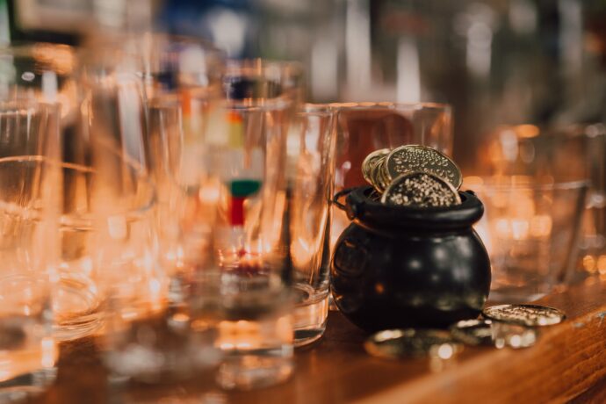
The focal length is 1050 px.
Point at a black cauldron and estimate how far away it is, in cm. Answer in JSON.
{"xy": [409, 263], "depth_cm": 41.5}
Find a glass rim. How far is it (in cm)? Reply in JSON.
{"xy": [391, 106], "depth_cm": 51.0}
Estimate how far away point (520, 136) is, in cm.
67.8
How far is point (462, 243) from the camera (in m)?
0.422
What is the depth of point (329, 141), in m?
0.430
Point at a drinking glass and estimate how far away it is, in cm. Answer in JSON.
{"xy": [251, 227], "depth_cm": 39.0}
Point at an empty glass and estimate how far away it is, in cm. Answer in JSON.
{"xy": [310, 217], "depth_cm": 42.5}
